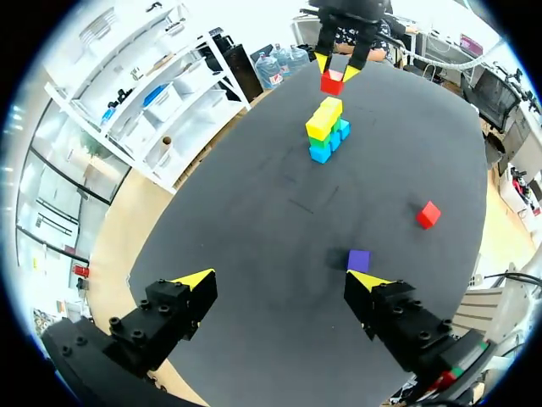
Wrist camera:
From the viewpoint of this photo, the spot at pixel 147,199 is 64.3 in away.
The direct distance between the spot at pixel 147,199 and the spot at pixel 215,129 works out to 44.3 in.
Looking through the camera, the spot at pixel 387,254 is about 9.4 in away.
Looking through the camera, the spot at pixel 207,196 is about 15.3 in away.
